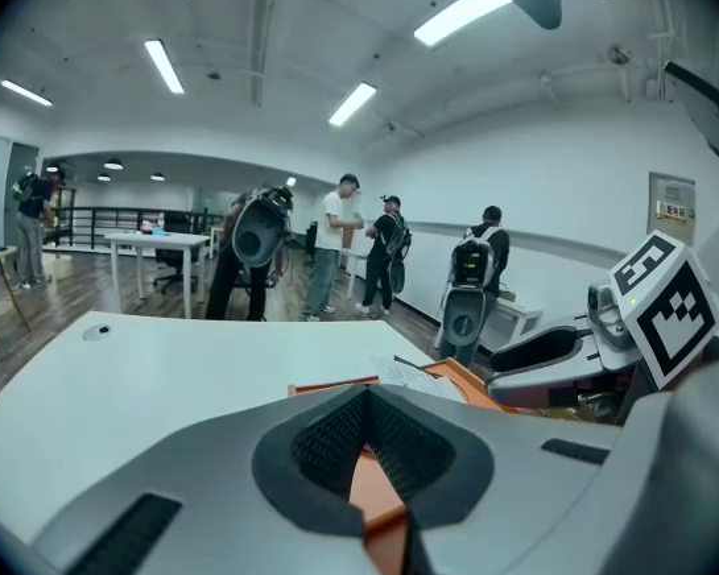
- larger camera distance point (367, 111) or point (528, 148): point (367, 111)
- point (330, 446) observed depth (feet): 0.2
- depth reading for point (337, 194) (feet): 6.6
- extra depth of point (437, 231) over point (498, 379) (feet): 8.9
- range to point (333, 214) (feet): 6.4
